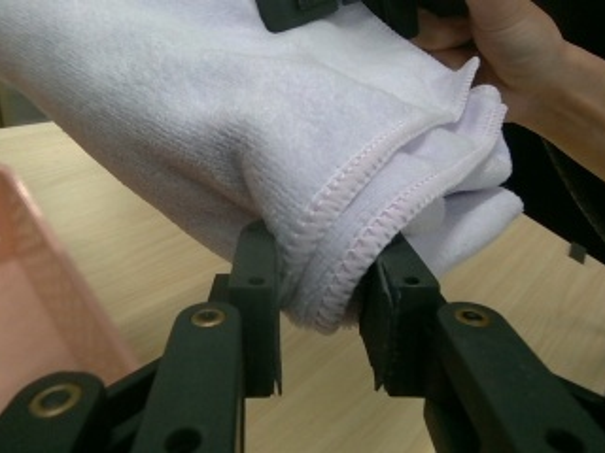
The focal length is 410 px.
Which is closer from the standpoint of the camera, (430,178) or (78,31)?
(430,178)

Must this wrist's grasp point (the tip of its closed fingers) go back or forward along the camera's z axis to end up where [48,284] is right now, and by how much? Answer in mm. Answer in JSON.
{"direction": "forward", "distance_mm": 150}

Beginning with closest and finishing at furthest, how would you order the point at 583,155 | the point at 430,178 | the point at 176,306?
the point at 430,178 < the point at 583,155 < the point at 176,306

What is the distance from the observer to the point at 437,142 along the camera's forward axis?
0.104 m

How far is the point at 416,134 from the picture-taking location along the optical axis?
99 millimetres

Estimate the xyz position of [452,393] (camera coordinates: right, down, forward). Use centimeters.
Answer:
(2.5, 2.8, 6.9)

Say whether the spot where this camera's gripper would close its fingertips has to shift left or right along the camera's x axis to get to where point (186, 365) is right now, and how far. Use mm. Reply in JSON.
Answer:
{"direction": "left", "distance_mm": 19}

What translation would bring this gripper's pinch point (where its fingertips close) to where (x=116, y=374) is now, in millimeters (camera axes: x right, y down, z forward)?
(-103, 72, 100)

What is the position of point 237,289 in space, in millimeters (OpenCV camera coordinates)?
(-12, 11, 74)

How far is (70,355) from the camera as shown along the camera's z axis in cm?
26.9

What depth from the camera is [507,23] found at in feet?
0.697

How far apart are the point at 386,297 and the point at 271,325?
0.022 meters

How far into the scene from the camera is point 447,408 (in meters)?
0.072

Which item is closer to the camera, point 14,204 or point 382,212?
point 382,212

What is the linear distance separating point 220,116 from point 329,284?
0.048 metres

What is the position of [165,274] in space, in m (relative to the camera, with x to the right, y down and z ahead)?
(-0.119, 0.042, 0.349)

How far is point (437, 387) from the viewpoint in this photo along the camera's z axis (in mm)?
74

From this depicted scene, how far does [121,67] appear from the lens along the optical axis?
0.128m

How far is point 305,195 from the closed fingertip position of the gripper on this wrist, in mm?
29

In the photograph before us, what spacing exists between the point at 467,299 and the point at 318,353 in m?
0.196

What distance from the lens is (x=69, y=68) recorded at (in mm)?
131

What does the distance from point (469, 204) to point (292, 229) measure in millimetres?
75

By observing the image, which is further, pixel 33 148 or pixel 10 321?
pixel 33 148

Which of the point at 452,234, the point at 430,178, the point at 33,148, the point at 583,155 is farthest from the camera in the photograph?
the point at 33,148

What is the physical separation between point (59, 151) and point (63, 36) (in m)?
0.349

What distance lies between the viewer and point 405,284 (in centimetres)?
7.8

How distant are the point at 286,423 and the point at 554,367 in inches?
11.00
